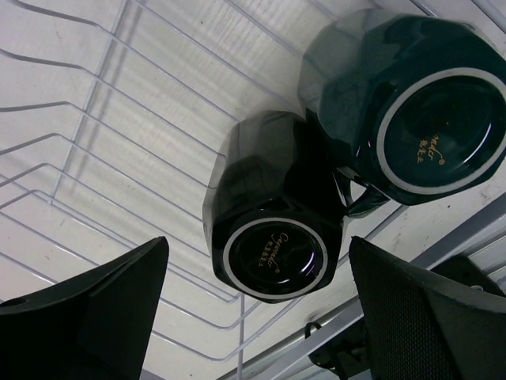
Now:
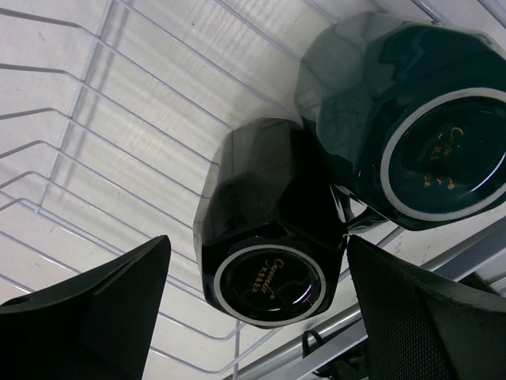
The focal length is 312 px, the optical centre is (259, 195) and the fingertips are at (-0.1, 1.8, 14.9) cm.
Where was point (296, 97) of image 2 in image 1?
[299, 91]
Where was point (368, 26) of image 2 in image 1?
[367, 18]
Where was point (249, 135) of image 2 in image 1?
[254, 126]
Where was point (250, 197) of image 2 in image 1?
[255, 177]
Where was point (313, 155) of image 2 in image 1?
[315, 143]
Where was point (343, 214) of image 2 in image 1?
[344, 197]
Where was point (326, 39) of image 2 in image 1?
[326, 34]
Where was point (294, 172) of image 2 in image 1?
[297, 157]
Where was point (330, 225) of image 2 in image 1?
[331, 202]
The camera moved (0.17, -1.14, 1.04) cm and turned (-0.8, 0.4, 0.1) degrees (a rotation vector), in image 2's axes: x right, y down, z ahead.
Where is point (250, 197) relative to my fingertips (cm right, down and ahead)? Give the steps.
Same point in image 1: (255, 177)
Lens distortion: small
With the camera's turn undone = (255, 177) rotated by (0.8, -0.4, -0.1) degrees = (253, 173)
Shift in y = 173 - 197 = -24 px
Pixels from centre = 173 - 195 = -22 px
Depth = (focal length · move down - pixels from centre · move ahead) / shift = (312 · (-1.14) - (-22) · 1.04) / (-24) = (-355.68 - (-22.88)) / (-24) = -332.8 / (-24) = 13.9 cm
Right of the camera = (x - centre x) · depth / focal length = (250 - 259) · 13.9 / 312 = -0.4 cm
Down from the camera = (y - centre y) · depth / focal length = (197 - 195) · 13.9 / 312 = 0.1 cm
From the fingertips = (right, down, depth) - fingertips = (-0.4, 0.1, 13.9) - (-0.1, 1.8, 14.9) = (-0.3, -1.7, -1.0) cm
Between the fingers? no
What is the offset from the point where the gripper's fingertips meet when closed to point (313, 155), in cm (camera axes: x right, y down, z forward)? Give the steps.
Same point in image 1: (315, 143)
Lens distortion: small
With the camera's turn undone = (315, 143) rotated by (0.8, -0.4, -0.1) degrees = (313, 138)
Shift in y = 138 - 155 = -17 px
Pixels from centre = 138 - 195 = -57 px
Depth = (focal length · move down - pixels from centre · move ahead) / shift = (312 · (-1.14) - (-57) · 1.04) / (-17) = (-355.68 - (-59.28)) / (-17) = -296.4 / (-17) = 17.4 cm
Right of the camera = (x - centre x) · depth / focal length = (313 - 259) · 17.4 / 312 = 3.0 cm
Down from the camera = (y - centre y) · depth / focal length = (155 - 195) · 17.4 / 312 = -2.2 cm
From the fingertips = (right, down, depth) - fingertips = (3.0, -2.2, 17.4) - (-0.1, 1.8, 14.9) = (3.1, -4.0, 2.5) cm
Between the fingers? no
